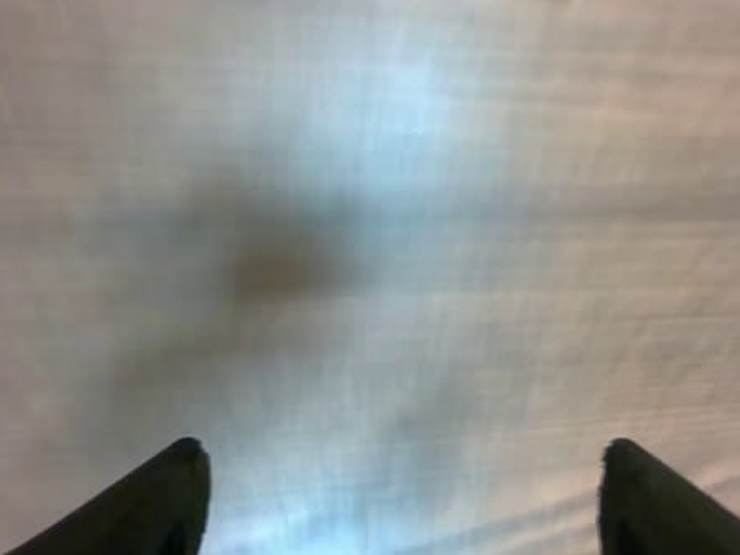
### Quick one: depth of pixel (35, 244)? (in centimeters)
Approximately 14.2 cm

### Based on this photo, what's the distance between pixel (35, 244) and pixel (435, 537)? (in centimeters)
Approximately 13.8 cm

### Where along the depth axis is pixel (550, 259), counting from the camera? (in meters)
Approximately 0.160 m

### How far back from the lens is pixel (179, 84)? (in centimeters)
Approximately 14.3 cm

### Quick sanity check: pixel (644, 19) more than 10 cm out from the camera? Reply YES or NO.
YES

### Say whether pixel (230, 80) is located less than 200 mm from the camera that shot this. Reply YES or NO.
YES

